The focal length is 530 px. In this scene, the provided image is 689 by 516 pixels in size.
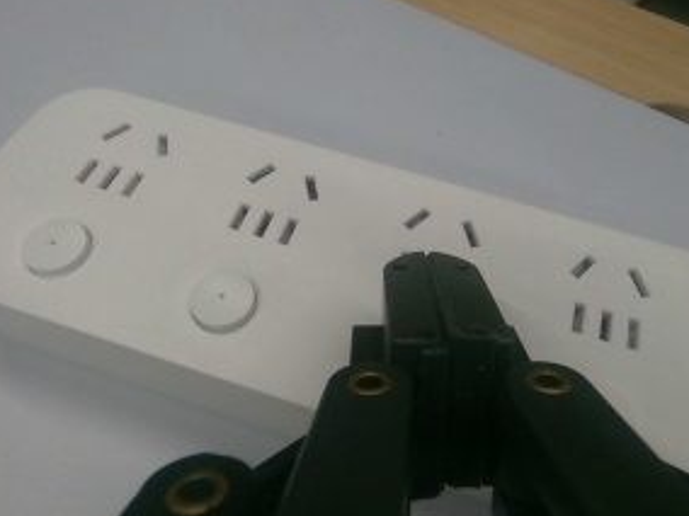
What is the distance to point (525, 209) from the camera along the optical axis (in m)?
0.14

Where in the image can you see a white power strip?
(340, 274)

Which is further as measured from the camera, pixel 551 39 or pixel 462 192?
pixel 551 39

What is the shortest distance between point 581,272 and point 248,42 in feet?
0.52

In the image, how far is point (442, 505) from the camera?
0.12 m

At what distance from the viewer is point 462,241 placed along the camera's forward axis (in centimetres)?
12.9

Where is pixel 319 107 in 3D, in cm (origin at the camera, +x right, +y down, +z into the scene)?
(-0.9, -5.5, 19.5)

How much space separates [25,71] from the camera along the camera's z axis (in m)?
0.20

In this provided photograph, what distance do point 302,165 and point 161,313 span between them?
5.2 centimetres

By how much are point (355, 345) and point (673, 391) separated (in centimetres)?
7.4

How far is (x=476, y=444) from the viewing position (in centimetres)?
7.2

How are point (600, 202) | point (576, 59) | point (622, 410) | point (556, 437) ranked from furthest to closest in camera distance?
point (576, 59), point (600, 202), point (622, 410), point (556, 437)

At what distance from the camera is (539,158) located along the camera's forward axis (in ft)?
0.61

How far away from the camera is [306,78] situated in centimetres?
20.3

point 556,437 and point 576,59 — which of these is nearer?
point 556,437

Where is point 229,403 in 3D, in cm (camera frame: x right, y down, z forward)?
(-2.7, 3.4, 12.5)

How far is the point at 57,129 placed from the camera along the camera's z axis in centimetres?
14.4

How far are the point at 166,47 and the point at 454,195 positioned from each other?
0.458 feet
